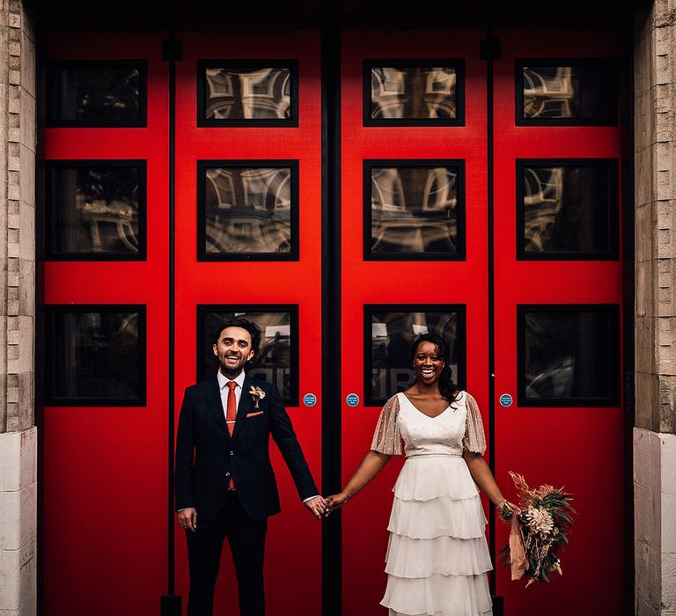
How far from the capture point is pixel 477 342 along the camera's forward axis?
4.95m

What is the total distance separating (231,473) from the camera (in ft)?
13.5

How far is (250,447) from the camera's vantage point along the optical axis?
4.19m

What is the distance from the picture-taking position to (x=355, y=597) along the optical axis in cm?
493

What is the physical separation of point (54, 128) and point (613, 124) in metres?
3.65

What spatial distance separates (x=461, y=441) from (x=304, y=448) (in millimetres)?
1158

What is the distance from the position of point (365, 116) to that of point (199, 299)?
161 centimetres

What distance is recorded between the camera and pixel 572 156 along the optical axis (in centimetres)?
501

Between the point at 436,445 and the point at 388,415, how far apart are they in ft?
1.05

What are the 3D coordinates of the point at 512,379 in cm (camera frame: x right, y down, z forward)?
(113, 46, 494)

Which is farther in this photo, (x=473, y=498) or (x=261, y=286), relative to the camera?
(x=261, y=286)

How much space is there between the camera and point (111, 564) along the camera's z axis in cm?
493

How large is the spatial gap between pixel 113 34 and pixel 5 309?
193 cm

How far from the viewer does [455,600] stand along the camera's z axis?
4090 mm

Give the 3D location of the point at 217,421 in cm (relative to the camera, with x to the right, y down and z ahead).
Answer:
(-66, 62, 420)

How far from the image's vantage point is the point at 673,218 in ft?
14.8

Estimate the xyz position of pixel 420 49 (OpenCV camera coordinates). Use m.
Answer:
(0.54, -1.70, 5.03)

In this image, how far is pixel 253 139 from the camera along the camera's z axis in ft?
16.5

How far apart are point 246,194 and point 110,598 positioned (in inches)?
108

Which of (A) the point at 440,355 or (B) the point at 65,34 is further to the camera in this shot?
(B) the point at 65,34
